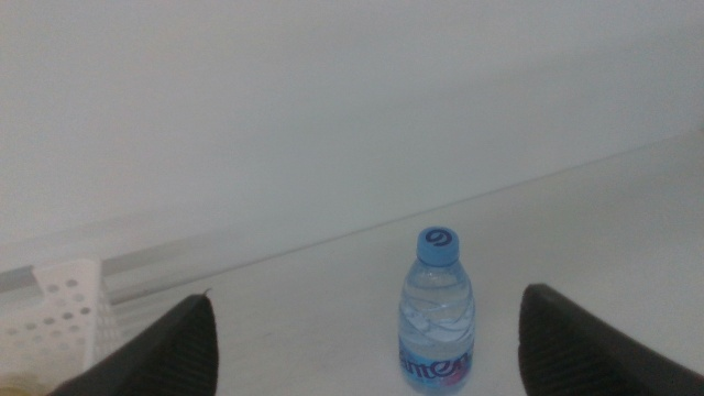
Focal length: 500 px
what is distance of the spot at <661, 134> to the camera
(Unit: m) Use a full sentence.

In this image, the depth of the spot at <661, 134> is roughly 0.744 m.

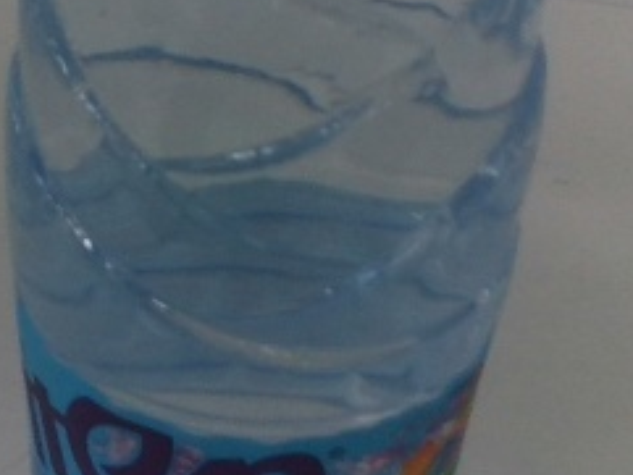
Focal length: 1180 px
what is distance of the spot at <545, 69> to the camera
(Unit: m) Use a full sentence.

In this image, the depth of the spot at <545, 69> is roughly 0.316 m.

